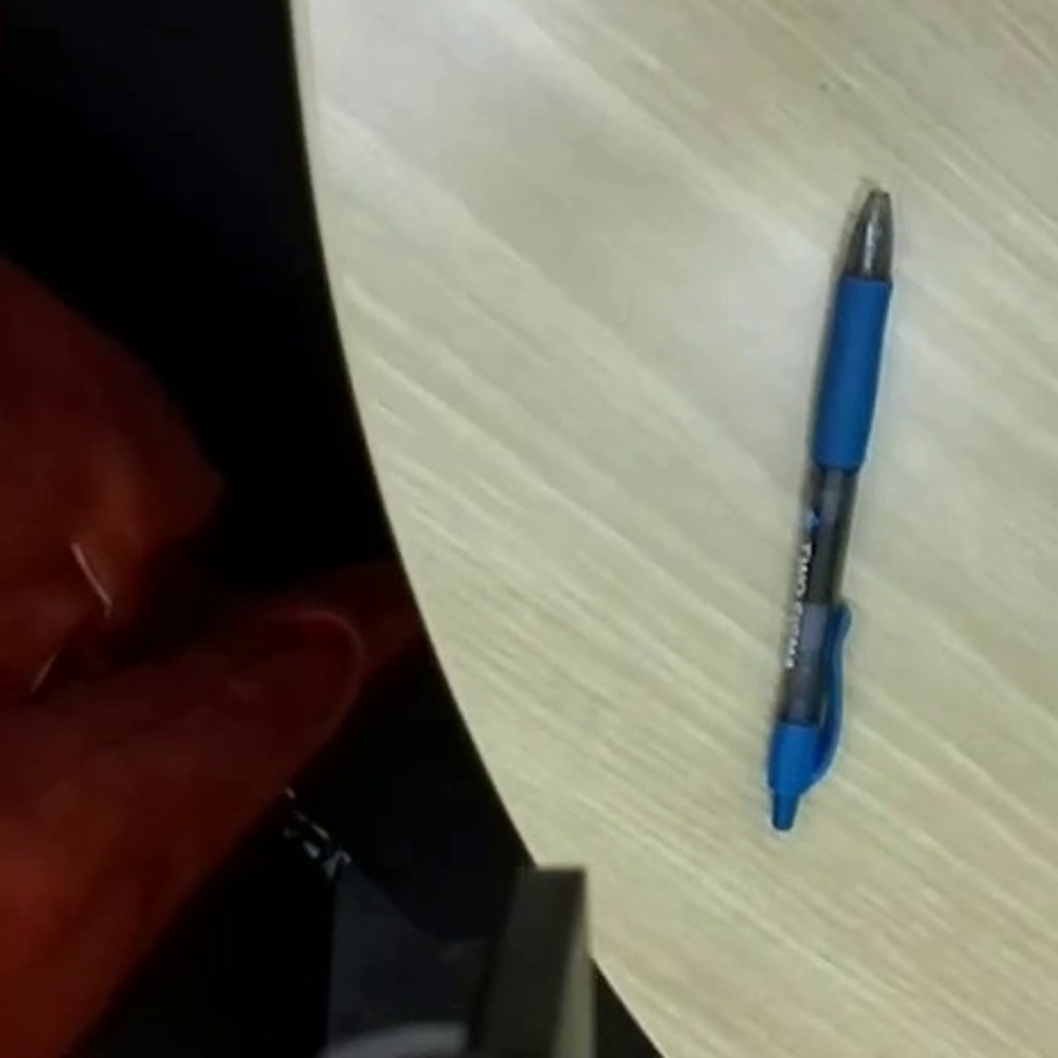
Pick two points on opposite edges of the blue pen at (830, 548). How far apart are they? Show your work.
Physical size ≈ 13.6 cm
Edge pixels: (794, 819), (878, 190)
Size in pixels = √((878 − 794)² + (819 − 190)²) = 635 px
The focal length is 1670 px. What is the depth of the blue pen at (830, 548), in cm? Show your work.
Depth = focal length × physical size ÷ size in pixels = 1670 × 13.6 ÷ 635 = 35.8 cm
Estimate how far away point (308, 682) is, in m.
0.46
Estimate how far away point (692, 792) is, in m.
0.38
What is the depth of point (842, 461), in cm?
34.1
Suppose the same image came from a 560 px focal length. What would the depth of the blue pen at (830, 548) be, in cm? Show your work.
Depth = focal length × physical size ÷ size in pixels = 560 × 13.6 ÷ 635 = 12.0 cm
